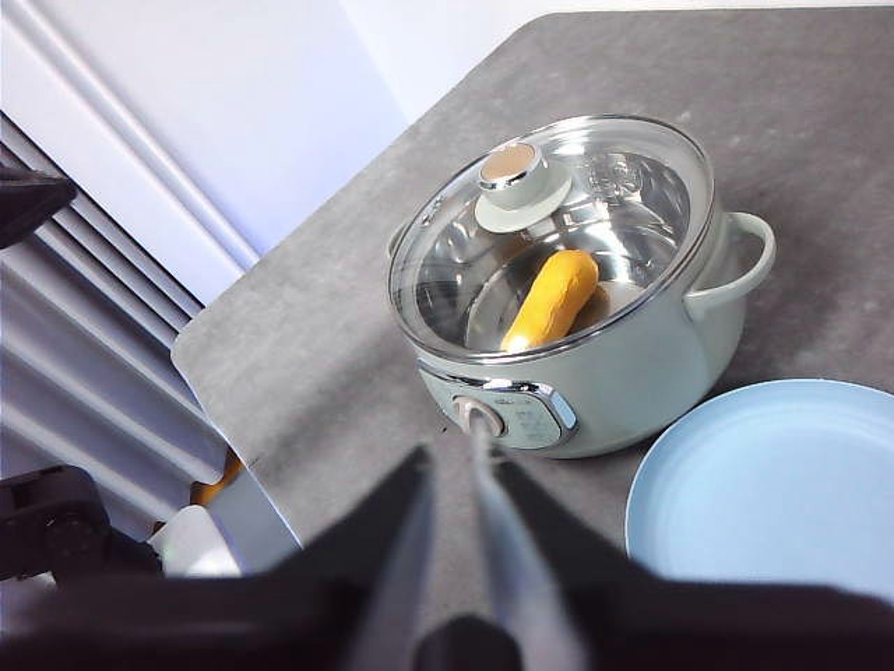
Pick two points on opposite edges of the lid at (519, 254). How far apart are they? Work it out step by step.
Physical size ≈ 22.1 cm
Endpoints: (399, 319), (704, 155)
Size in pixels = sqrt((704 - 399)^2 + (319 - 155)^2) = 346 px
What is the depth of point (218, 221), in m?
1.456
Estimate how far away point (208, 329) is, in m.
0.839
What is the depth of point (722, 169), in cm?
59.0
